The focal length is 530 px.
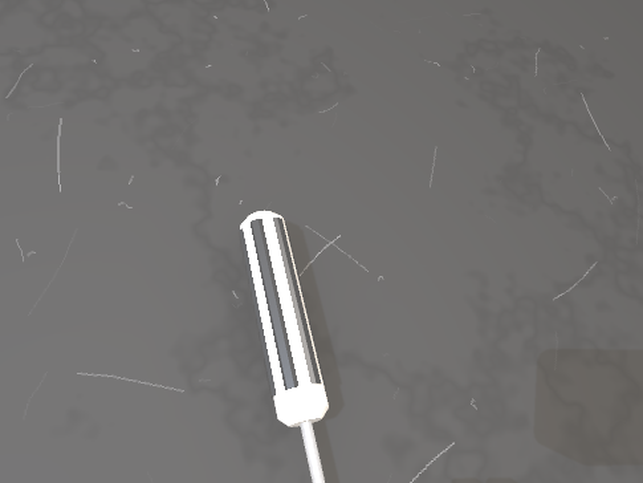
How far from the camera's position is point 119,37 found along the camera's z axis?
24.2 centimetres

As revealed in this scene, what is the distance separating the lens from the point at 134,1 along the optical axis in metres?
0.254

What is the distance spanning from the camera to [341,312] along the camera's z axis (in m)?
0.195

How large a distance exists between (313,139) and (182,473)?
0.142m

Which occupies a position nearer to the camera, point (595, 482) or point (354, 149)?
point (595, 482)

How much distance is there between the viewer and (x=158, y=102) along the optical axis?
0.748 ft

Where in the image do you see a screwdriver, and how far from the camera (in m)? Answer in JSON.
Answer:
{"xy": [287, 341], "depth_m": 0.169}

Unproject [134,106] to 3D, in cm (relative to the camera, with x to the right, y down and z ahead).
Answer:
(-7.9, -5.7, 22.5)

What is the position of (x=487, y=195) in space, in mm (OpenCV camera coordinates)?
(71, -20, 232)

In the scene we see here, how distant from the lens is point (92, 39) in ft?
0.784

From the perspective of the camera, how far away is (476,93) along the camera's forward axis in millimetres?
260

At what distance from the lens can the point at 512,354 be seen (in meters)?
0.198

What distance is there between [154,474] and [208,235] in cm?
8.6

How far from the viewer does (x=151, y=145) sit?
8.56 inches

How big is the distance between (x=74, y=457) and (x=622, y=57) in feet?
1.033

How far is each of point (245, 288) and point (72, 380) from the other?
0.066 m
